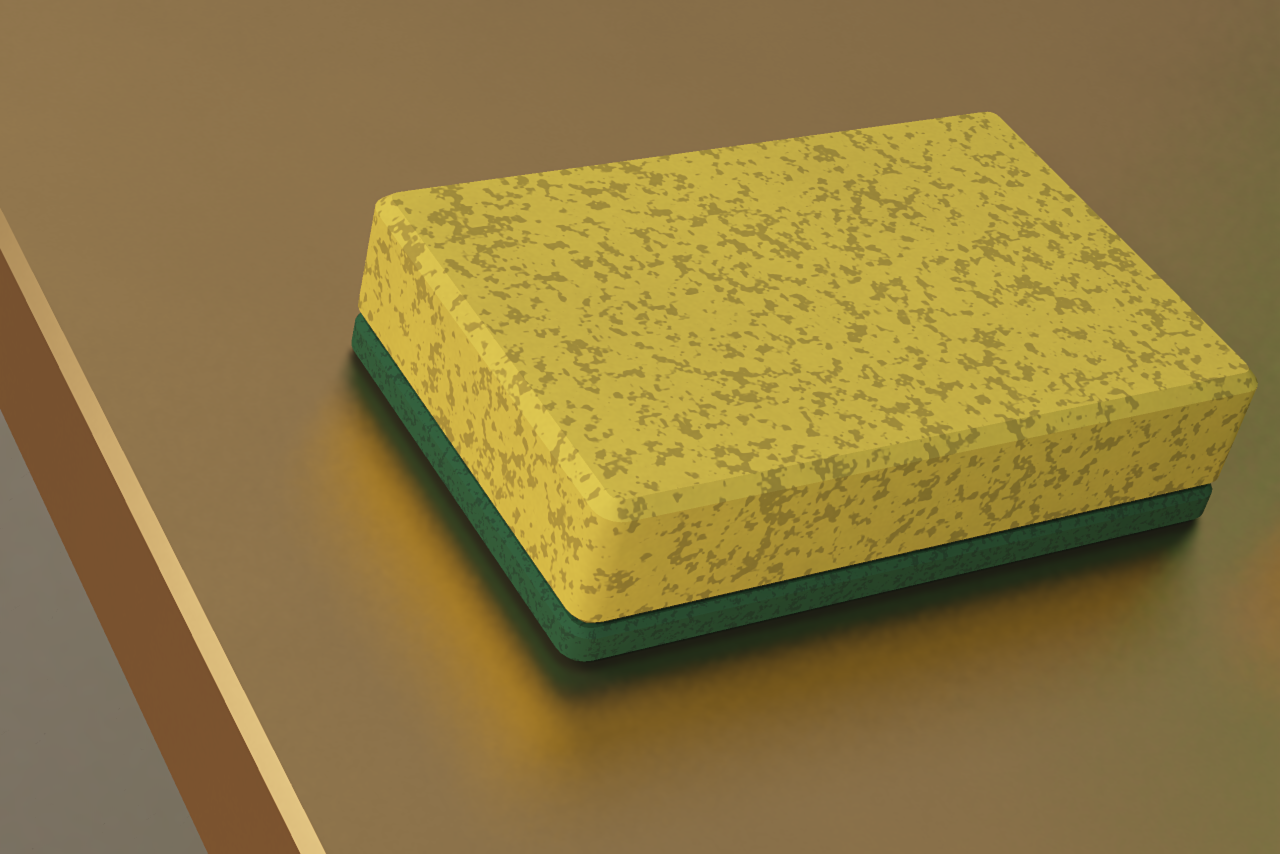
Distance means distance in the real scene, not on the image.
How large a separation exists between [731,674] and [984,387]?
54 mm

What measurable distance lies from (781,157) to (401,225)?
6.4cm

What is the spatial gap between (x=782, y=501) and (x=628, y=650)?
28mm

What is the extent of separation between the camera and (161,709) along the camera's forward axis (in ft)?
1.241

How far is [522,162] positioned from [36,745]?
20.37 inches

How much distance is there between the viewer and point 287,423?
1.298 feet

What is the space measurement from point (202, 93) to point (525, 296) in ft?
0.318

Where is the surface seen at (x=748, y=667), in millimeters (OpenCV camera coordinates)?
(14, 32, 376)

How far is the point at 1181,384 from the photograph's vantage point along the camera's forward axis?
1.309 feet

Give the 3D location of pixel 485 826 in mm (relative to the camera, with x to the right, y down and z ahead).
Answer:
(-19, 48, 344)

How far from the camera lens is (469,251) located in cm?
38.9

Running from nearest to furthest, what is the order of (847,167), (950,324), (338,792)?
(338,792)
(950,324)
(847,167)

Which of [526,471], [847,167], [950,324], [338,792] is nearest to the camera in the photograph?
[338,792]

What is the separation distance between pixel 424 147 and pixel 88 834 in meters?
0.559

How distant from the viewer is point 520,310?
381 mm

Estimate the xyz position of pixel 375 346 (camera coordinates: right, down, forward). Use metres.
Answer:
(-0.038, -0.011, 0.404)

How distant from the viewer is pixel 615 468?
1.178 ft

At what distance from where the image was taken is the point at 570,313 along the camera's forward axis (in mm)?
383

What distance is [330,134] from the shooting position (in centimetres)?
45.4

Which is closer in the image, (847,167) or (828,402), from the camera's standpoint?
(828,402)

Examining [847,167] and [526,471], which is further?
[847,167]

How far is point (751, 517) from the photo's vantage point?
0.366 m
